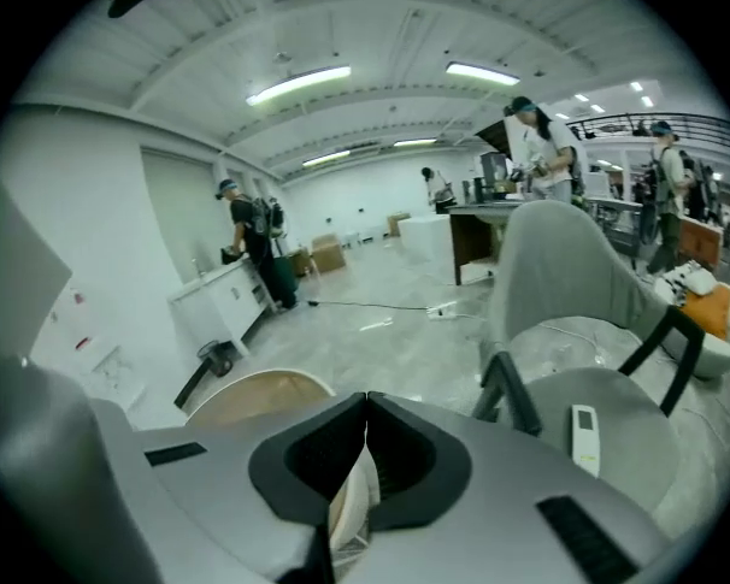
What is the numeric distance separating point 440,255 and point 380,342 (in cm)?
185.5

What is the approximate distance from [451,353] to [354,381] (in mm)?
591

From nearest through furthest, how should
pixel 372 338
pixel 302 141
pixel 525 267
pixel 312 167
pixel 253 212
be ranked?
pixel 525 267, pixel 372 338, pixel 253 212, pixel 302 141, pixel 312 167

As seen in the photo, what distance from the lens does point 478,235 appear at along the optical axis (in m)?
1.524

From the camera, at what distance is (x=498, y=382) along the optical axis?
0.185 metres

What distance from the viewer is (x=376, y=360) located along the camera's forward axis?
1.094 meters

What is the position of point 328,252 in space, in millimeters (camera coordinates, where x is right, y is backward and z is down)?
(-719, -3527, -782)

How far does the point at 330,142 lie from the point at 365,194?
5.997 ft

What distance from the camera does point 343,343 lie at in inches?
52.94

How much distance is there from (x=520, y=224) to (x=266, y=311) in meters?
2.785

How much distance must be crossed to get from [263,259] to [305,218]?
3.829 metres

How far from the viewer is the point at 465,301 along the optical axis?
1412mm

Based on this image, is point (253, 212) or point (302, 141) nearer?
point (253, 212)

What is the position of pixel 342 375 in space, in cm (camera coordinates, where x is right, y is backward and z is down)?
(-13.8, -105.3, 51.0)

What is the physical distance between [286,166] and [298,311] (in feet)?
14.111

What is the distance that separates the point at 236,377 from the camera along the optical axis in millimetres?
1250

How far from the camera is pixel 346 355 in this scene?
3.977 feet

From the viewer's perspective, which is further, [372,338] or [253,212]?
[253,212]

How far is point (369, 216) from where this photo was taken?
5483 millimetres

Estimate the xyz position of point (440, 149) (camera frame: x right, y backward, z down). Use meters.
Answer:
(2.325, -4.772, -4.503)

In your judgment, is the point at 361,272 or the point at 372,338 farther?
the point at 361,272

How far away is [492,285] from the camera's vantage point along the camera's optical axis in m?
1.525

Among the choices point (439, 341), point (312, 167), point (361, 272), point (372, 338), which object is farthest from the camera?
point (312, 167)
